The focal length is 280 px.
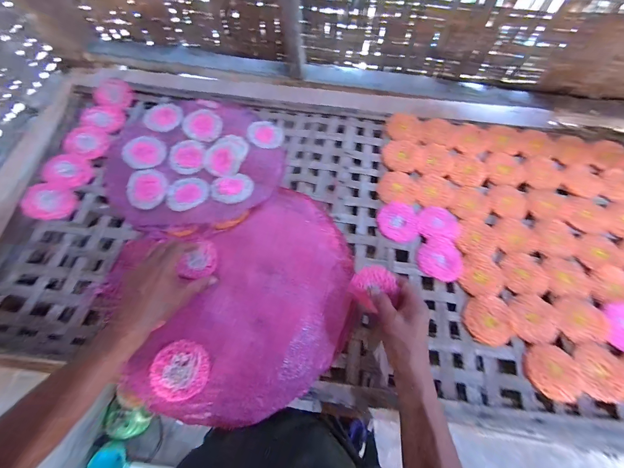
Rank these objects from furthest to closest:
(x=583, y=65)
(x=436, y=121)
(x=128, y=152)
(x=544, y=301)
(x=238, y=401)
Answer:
(x=583, y=65) > (x=436, y=121) > (x=128, y=152) > (x=544, y=301) > (x=238, y=401)

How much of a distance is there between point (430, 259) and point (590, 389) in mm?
288

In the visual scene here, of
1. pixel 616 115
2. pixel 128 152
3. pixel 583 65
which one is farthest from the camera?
pixel 616 115

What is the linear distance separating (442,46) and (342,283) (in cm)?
75.0

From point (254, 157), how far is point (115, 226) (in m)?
0.295

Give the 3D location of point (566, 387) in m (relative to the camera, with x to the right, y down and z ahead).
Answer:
(0.378, 0.227, 0.414)

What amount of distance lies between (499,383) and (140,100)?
89.8 centimetres

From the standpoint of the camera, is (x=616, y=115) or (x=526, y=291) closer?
(x=526, y=291)

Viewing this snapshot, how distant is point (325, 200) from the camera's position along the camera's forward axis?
0.555 m

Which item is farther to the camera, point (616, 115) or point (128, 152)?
point (616, 115)

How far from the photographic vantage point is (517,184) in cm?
57.6

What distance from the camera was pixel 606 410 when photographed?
0.412 metres

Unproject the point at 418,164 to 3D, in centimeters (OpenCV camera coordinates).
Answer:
(22.2, -14.4, 58.2)

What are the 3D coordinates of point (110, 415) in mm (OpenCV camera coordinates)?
(-799, 722, 1111)

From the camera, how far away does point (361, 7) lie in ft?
2.462

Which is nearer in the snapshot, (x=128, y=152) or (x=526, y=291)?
(x=526, y=291)

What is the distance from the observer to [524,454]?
1.144 m

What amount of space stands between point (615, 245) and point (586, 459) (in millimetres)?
1242

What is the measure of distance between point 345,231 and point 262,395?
0.971 ft

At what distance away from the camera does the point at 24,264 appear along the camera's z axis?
0.491 meters

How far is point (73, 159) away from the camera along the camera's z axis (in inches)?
22.06

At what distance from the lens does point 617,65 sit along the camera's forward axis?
74.3 centimetres

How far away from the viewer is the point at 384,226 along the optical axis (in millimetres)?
528
